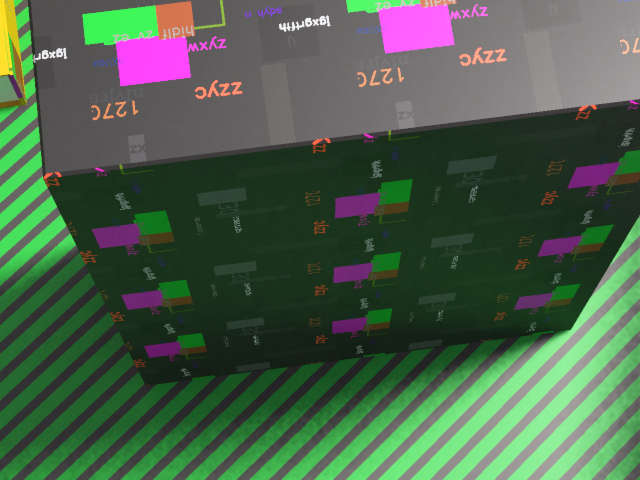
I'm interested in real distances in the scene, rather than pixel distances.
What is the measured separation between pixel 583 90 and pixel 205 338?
19.2 centimetres

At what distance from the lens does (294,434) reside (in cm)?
56.8

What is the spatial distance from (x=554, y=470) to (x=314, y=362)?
9.3cm

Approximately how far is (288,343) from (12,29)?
165mm

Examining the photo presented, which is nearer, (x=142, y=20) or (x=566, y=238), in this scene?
(x=142, y=20)

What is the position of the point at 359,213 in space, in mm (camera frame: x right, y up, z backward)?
(10, 7, -417)

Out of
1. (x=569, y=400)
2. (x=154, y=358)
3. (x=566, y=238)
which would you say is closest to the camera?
(x=566, y=238)

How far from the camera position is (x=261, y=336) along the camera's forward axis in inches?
20.74

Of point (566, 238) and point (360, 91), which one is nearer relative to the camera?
point (360, 91)

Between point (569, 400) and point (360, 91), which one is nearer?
point (360, 91)

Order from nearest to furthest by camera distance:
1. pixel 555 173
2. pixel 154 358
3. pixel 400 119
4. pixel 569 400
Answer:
pixel 400 119 → pixel 555 173 → pixel 154 358 → pixel 569 400

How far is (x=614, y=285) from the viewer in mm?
584

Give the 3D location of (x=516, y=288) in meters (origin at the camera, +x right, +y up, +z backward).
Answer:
(0.063, -0.016, -0.512)

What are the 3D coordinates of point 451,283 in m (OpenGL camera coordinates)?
(0.041, -0.013, -0.496)

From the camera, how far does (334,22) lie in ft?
1.23

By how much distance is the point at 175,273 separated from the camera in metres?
0.45

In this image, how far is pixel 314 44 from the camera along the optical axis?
1.220ft

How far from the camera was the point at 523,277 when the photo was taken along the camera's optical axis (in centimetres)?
50.0

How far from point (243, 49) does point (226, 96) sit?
12mm

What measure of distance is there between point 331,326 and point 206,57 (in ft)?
0.57

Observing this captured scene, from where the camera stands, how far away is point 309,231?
42.6 cm

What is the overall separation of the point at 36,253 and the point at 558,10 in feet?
0.90

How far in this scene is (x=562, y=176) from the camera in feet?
1.35
